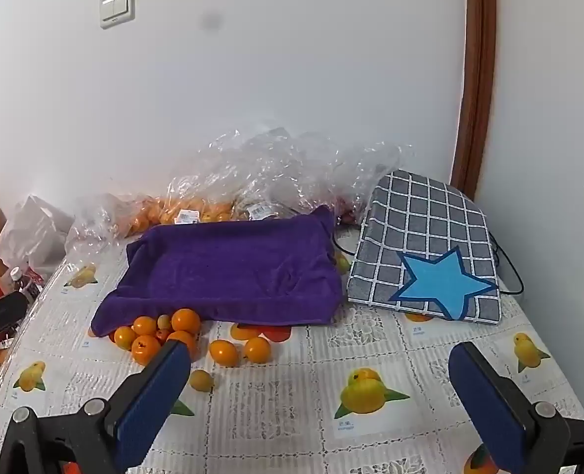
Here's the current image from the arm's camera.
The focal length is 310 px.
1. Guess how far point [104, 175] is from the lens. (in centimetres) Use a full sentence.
Point [104, 175] is at a depth of 67.2 centimetres.
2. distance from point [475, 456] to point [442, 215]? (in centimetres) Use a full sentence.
The 3D distance between point [475, 456] and point [442, 215] comes to 41.7 centimetres.
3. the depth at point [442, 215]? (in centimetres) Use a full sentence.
Point [442, 215] appears at a camera distance of 51.6 centimetres.
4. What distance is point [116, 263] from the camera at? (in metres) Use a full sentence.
The distance between the lens and point [116, 263] is 0.536 metres.
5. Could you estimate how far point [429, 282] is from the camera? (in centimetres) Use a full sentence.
Relative to the camera, point [429, 282] sits at a depth of 41.9 centimetres.
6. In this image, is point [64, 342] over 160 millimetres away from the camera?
yes
